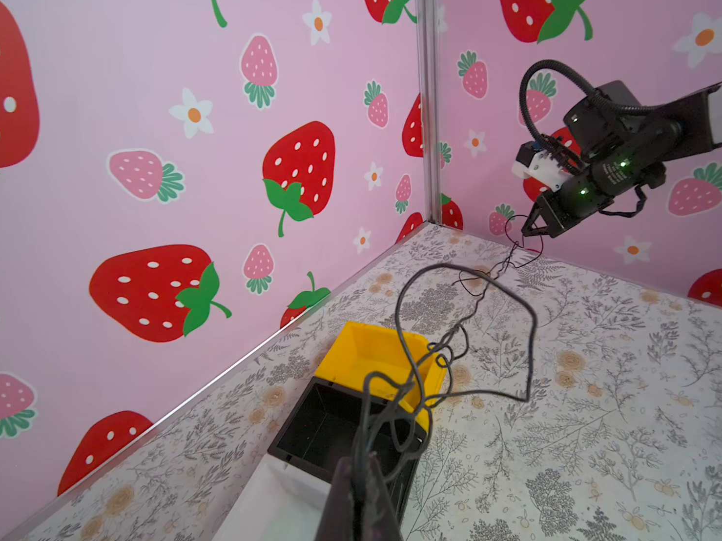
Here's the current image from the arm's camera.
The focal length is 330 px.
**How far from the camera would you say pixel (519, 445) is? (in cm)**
44.7 centimeters

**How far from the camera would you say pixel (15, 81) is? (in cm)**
37.8 centimeters

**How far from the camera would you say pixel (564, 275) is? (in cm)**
69.3 centimeters

